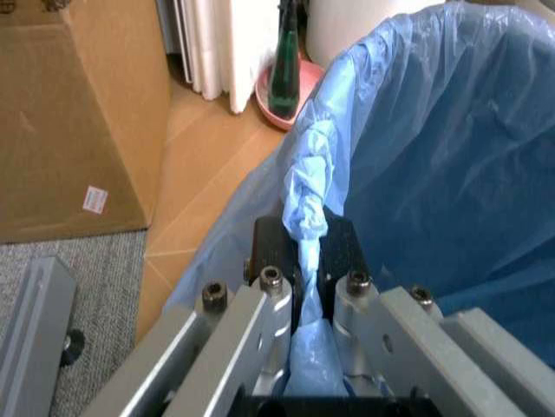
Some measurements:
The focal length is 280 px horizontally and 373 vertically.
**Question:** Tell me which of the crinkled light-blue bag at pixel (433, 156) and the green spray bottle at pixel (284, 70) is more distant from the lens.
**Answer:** The green spray bottle

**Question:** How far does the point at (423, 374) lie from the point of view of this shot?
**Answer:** 6.3 cm

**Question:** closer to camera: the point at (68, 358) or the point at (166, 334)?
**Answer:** The point at (166, 334)

